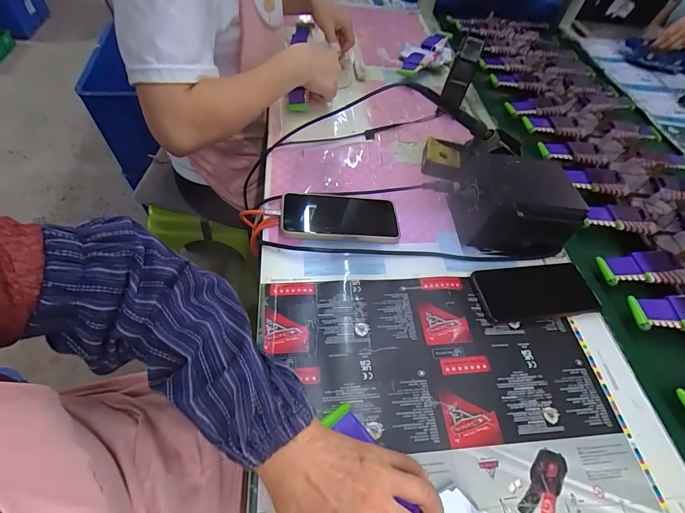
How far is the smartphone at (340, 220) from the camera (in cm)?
48.2
